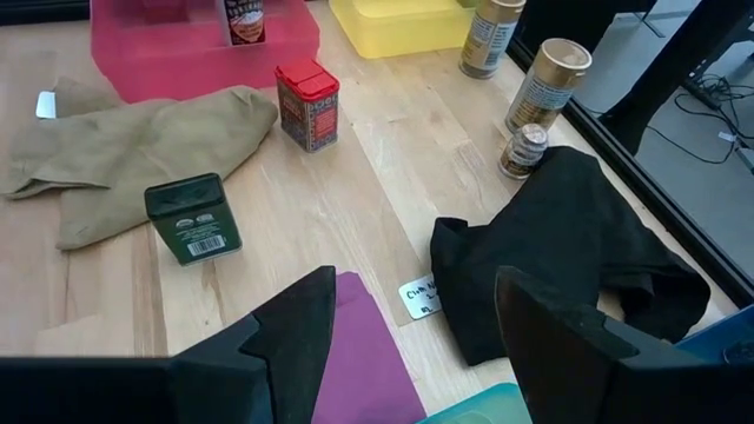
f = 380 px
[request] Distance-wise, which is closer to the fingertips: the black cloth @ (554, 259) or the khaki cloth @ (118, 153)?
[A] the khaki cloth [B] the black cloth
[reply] B
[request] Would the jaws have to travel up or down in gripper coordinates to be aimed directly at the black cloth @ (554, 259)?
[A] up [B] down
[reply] B
